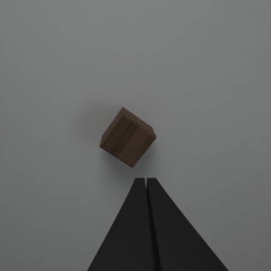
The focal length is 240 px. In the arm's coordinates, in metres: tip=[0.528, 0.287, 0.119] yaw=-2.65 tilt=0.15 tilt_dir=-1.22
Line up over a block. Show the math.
Block: at (127, 137)
Where the gripper would land: (136, 145)
Offset right in the image ≈ -0.007 m
Offset up in the image ≈ 0.006 m
Image right, in the arm's axes = (cos(yaw), sin(yaw)) = (cos(-2.65), sin(-2.65)) = (-0.882, -0.472)
Image up, in the arm's axes = (-sin(yaw), cos(yaw)) = (0.472, -0.882)
Move = offset right × image right + offset up × image up = -0.007 × (-0.882, -0.472) + 0.006 × (0.472, -0.882) = (0.009, -0.002) m
Goal = tip + move = (0.528, 0.287) + (0.009, -0.002) = (0.537, 0.285) m
Distance to move = √(0.009² + (-0.002)²) = 0.009 m
Lined up before moving (within 0.02 m)? 0.009 < 0.02, so yes
